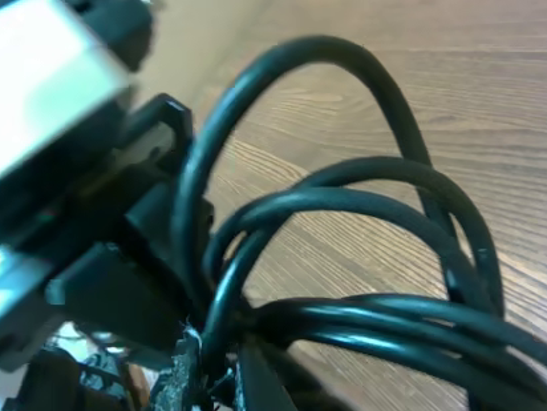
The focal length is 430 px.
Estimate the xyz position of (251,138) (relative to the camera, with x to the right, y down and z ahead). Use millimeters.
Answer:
(-38, -111, 716)

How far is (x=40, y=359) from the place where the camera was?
0.417 meters

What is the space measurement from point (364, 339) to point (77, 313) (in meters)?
0.073

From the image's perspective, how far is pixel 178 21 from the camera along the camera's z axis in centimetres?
92.7

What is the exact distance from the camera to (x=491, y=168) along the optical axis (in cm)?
41.8

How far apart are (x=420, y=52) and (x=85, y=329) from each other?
56.9cm

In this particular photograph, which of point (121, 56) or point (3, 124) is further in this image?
point (121, 56)

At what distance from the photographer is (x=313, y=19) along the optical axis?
32.57 inches

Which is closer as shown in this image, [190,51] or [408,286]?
[408,286]

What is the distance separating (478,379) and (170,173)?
111 mm

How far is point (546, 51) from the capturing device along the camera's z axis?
1.497 feet

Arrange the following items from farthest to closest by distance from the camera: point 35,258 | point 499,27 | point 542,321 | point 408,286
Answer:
1. point 499,27
2. point 408,286
3. point 542,321
4. point 35,258

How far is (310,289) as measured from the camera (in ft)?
1.530

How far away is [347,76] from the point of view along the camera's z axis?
648 millimetres

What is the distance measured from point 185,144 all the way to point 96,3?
7.4 centimetres

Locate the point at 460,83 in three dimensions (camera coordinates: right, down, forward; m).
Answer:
(0.208, -0.138, 0.503)

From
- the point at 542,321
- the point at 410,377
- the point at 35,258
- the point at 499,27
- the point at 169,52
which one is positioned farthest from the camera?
the point at 169,52

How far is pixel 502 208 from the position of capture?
1.279 feet

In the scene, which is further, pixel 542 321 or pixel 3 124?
pixel 542 321

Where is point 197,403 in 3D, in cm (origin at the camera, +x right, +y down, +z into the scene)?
(-1.2, 3.0, 6.5)

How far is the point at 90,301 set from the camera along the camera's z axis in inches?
4.41

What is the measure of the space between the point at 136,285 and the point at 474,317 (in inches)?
3.26

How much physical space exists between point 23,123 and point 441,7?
25.68 inches
